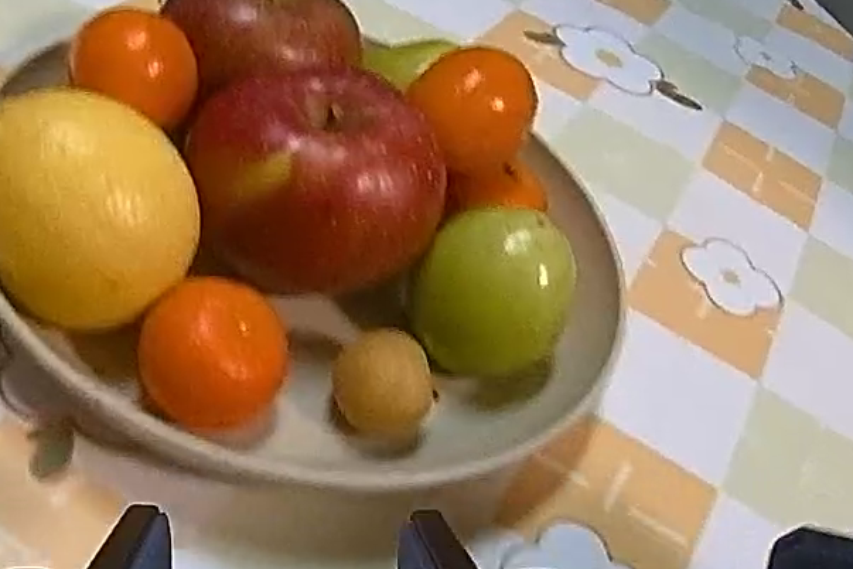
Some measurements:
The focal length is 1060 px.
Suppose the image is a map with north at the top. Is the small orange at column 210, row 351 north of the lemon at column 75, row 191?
No
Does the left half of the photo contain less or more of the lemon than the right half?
More
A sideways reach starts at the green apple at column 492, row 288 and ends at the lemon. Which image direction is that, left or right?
Left
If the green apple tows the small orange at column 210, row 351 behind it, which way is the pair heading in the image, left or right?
Right
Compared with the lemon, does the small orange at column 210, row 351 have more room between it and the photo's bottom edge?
No
